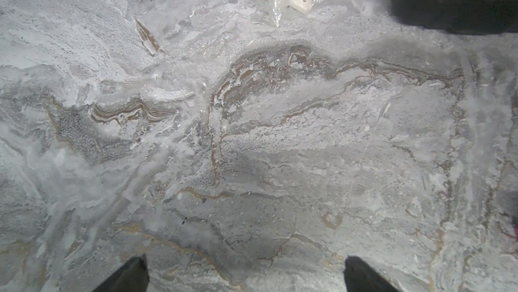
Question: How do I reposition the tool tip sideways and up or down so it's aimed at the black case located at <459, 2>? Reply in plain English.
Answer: Go 0.162 m to the right and 0.109 m up.

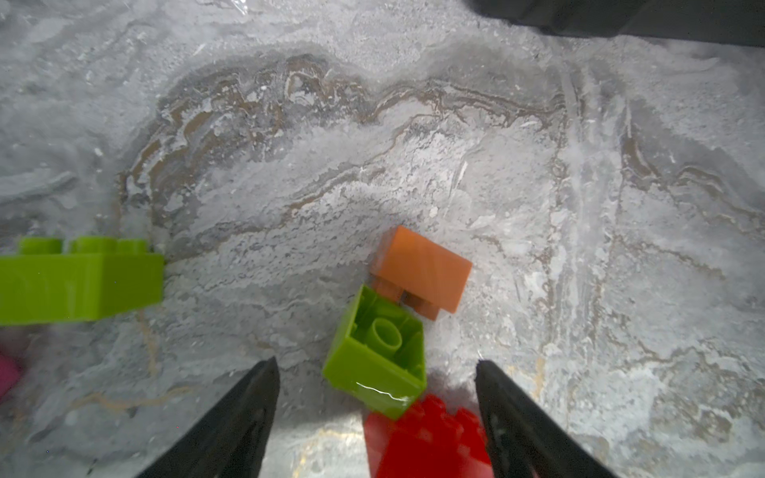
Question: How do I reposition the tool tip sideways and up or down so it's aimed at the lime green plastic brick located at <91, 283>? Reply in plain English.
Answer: Go 0.091 m to the left and 0.034 m up.

